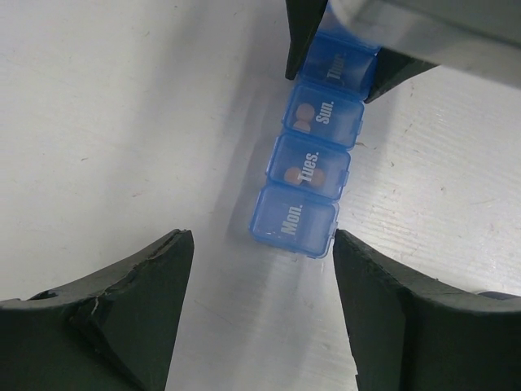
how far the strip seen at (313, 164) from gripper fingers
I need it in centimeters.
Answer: 4.5
